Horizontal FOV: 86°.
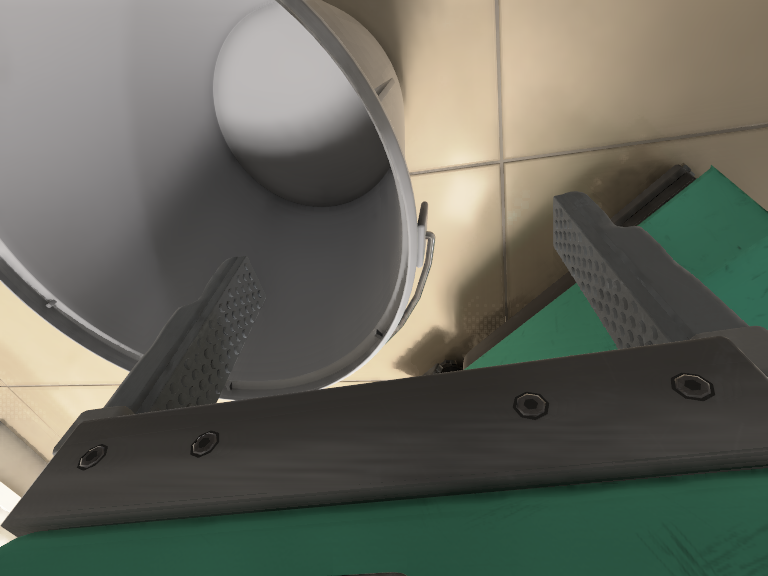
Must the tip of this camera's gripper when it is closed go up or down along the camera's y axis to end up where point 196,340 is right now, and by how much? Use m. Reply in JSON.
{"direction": "down", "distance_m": 0.029}

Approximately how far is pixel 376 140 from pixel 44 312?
32.4 cm

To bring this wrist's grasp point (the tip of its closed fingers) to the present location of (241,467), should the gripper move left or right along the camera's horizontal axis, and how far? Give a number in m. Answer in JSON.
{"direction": "left", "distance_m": 0.026}

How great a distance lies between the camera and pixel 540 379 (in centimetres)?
6.1

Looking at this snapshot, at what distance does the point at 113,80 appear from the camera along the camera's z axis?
31.0 cm

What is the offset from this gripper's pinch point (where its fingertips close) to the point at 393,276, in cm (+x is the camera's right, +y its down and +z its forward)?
(0.1, 0.7, 10.2)

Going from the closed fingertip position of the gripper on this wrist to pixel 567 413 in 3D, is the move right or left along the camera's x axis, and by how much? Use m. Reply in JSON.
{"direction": "right", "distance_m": 0.020}

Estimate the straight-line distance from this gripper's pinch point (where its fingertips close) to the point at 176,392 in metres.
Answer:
0.085

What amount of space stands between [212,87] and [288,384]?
12.84 inches

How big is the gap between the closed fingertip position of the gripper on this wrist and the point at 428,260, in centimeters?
8.0

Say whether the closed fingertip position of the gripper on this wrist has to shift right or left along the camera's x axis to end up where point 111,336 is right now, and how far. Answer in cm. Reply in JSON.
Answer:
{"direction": "left", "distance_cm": 20.8}

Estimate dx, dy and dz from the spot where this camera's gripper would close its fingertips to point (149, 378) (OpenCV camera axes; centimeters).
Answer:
(-6.4, 3.7, -4.8)

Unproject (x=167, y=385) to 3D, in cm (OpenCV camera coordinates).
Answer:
(-5.4, 2.4, 10.2)

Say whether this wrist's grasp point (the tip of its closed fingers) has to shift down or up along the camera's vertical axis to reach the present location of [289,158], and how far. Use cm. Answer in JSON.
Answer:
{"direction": "up", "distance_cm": 13.2}

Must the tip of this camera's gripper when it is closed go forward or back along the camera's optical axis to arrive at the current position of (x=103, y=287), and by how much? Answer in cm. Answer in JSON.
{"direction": "forward", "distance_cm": 16.4}

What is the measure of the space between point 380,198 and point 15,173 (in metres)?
0.282

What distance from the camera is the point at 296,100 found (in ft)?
1.393

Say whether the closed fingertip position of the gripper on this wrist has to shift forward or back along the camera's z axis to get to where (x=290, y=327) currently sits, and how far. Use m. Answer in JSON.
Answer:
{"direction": "forward", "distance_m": 0.193}

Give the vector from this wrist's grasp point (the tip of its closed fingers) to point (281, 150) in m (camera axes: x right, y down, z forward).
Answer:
(-0.119, -0.140, 0.307)

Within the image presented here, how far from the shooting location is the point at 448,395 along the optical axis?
62mm
